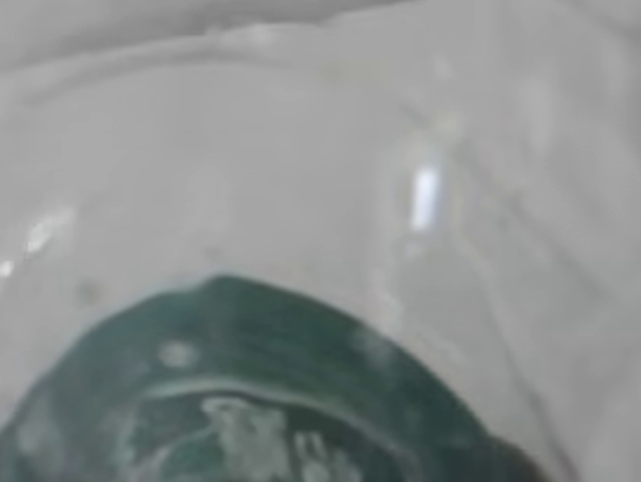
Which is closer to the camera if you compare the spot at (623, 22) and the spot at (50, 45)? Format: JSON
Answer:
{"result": "spot at (50, 45)"}
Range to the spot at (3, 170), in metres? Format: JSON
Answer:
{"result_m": 0.301}
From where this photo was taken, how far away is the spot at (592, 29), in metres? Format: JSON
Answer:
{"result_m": 0.444}
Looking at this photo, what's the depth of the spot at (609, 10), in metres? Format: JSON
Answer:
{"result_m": 0.460}
